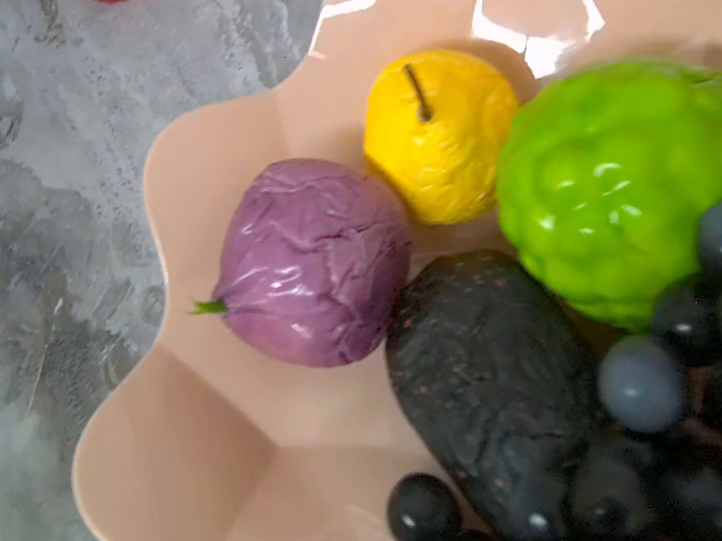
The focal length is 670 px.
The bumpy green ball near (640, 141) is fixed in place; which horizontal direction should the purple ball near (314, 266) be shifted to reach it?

right

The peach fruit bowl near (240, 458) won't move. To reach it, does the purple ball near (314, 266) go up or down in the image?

down

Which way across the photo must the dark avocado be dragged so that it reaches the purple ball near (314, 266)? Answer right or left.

left

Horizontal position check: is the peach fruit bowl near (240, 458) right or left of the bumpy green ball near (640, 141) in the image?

left

